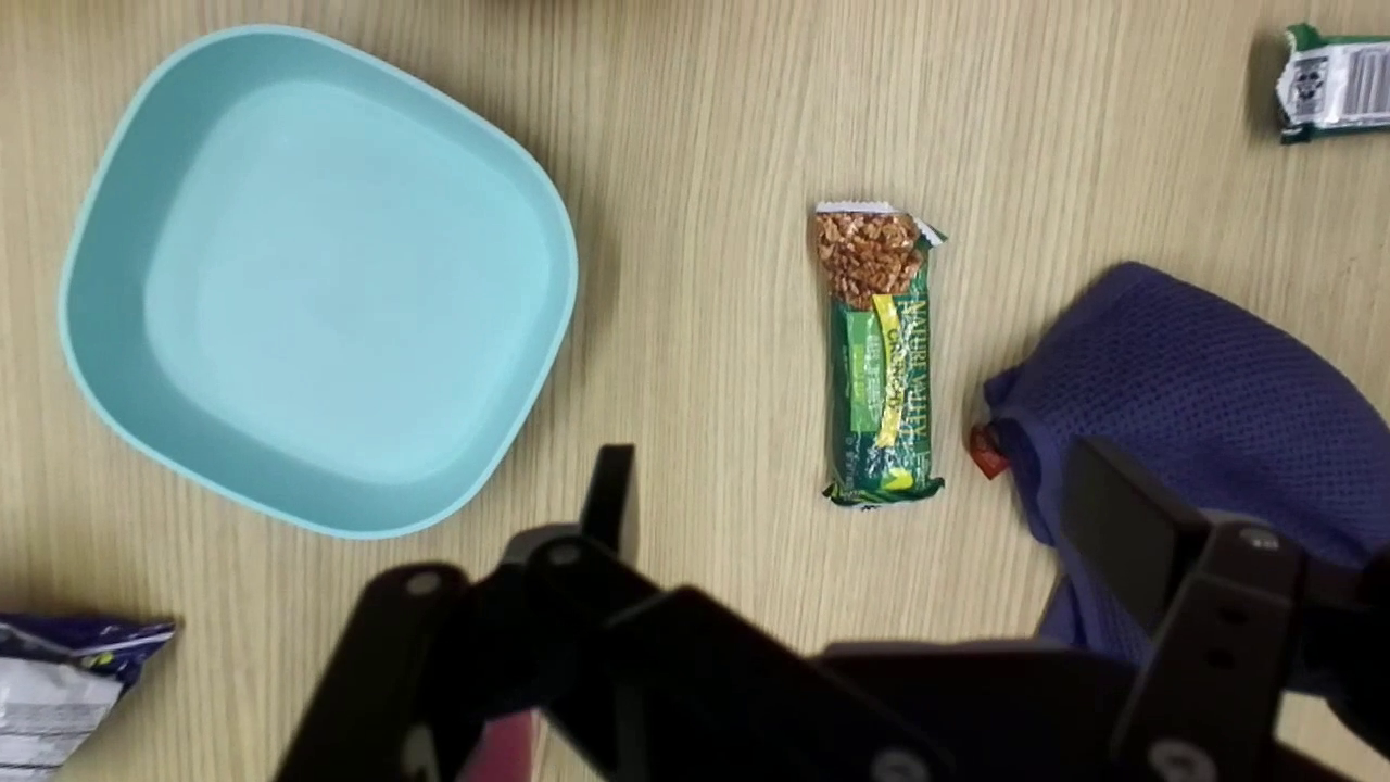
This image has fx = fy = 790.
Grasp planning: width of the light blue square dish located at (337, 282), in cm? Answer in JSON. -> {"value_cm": 18.5}
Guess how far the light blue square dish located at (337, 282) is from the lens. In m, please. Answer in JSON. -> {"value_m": 0.344}
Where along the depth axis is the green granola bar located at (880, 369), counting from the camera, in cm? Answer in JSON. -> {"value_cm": 34.2}
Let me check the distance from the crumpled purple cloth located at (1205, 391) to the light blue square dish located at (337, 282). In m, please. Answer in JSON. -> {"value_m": 0.361}
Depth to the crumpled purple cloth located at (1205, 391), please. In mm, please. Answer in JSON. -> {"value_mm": 312}
